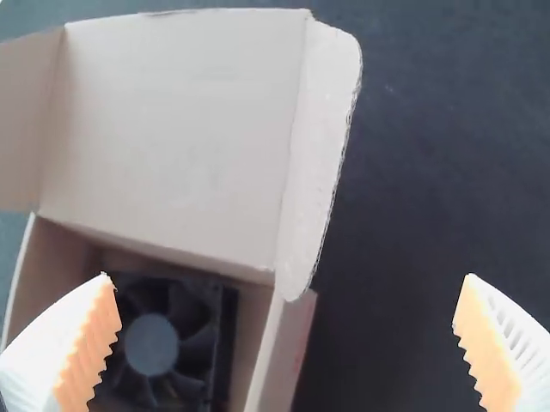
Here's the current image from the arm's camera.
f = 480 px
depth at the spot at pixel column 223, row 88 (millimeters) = 222
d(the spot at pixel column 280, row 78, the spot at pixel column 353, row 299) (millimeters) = 152
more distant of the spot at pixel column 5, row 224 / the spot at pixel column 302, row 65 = spot at pixel column 5, row 224
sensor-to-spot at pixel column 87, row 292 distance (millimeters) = 122
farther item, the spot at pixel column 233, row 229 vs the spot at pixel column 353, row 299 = spot at pixel column 353, row 299
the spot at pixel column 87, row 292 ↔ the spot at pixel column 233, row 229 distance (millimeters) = 106
